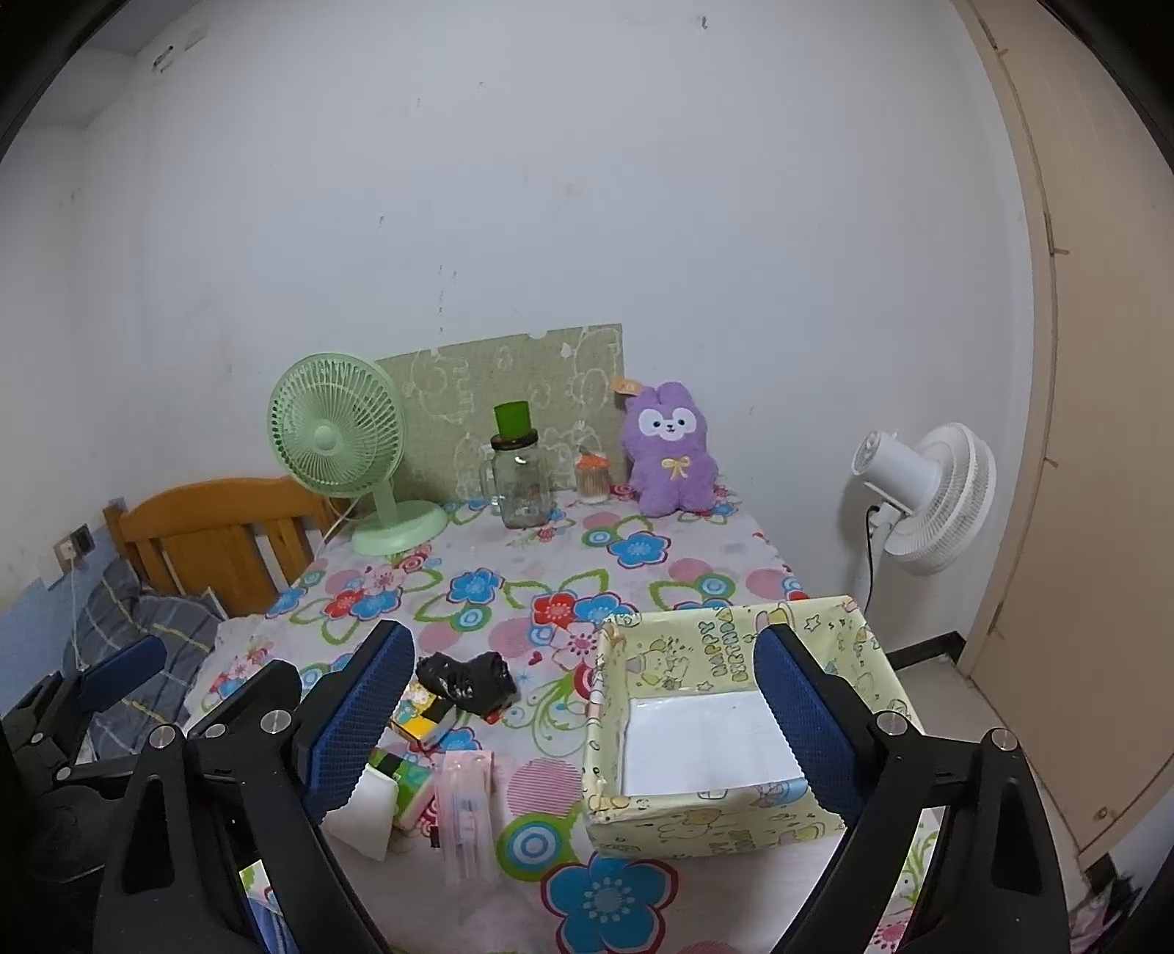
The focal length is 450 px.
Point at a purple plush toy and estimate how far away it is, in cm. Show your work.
Position in the image: (674, 472)
Opposite edges: (631, 457), (705, 442)
Size in the image = √((705 − 631)² + (457 − 442)²) = 76 px
Real size ≈ 11.9 cm
Distance = focal length × real size / size in the image = 450 × 11.9 / 76 = 70.5 cm
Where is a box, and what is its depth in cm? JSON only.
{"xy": [658, 664], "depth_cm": 32.9}
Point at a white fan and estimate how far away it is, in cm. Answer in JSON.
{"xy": [935, 488], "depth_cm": 60.4}
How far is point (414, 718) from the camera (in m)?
0.326
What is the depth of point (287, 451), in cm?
55.6
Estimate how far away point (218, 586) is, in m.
0.867
